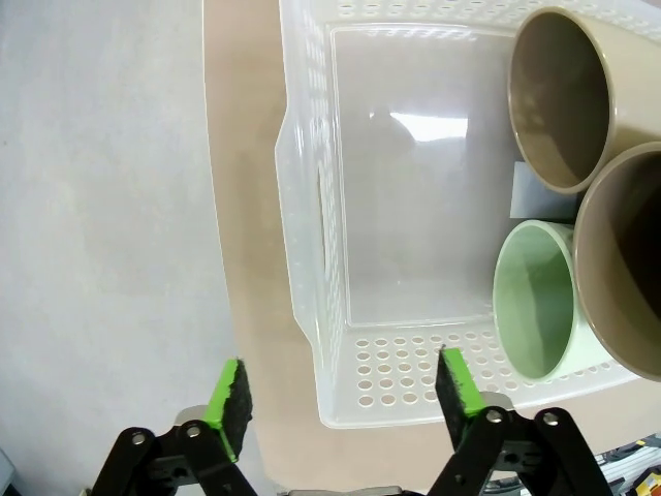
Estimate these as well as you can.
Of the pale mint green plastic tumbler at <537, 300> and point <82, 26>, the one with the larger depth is point <82, 26>.
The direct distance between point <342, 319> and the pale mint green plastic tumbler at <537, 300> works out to 123 millimeters.
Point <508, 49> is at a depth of 172 millimeters.
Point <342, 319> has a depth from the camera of 233 millimeters.
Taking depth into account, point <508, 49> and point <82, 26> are 1309 millimeters apart.
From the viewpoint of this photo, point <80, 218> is 1133 millimeters away.
